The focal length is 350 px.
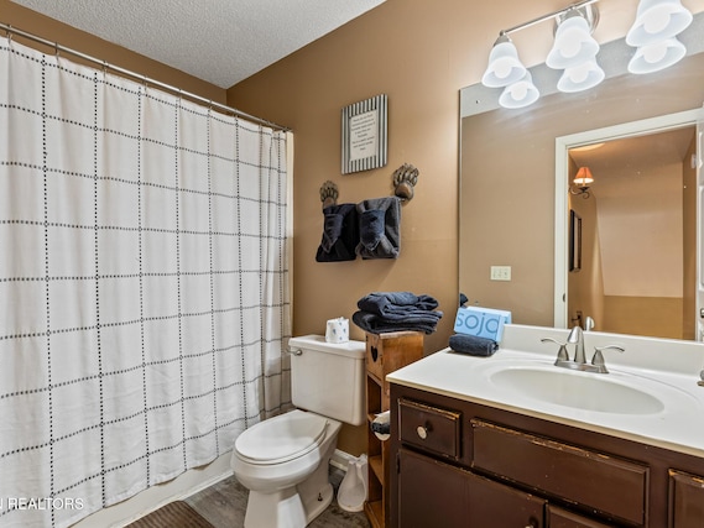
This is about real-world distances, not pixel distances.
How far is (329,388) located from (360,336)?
0.31 m

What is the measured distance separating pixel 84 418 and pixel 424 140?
187cm

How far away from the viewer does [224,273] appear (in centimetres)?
192

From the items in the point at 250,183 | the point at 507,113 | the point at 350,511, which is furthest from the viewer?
the point at 250,183

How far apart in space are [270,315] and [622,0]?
2.09 metres

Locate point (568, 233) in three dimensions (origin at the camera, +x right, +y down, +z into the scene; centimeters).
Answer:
(81, -11, 127)

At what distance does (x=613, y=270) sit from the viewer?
118cm

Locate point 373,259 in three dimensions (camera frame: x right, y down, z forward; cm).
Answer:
(11, -3, 180)

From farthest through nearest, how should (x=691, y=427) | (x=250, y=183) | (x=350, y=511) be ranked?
(x=250, y=183) > (x=350, y=511) > (x=691, y=427)

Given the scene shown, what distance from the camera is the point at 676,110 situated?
3.52ft

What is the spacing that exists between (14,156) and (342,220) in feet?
4.18

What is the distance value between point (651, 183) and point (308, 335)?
1.72 metres

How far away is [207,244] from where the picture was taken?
1848 mm

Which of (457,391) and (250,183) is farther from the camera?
(250,183)

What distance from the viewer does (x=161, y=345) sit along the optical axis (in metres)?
1.68

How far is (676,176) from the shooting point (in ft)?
3.54

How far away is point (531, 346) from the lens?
1.30 meters

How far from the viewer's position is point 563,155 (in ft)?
4.21

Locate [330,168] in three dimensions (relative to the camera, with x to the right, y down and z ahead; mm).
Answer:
(-116, -548, 2023)

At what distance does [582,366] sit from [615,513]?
46 cm

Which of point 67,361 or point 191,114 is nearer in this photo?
point 67,361

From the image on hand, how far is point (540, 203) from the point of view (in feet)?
4.35

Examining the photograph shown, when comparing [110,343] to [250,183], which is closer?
[110,343]
